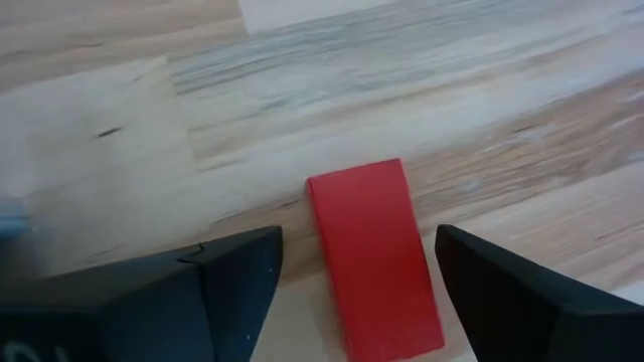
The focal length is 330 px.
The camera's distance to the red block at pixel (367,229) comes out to four inches.
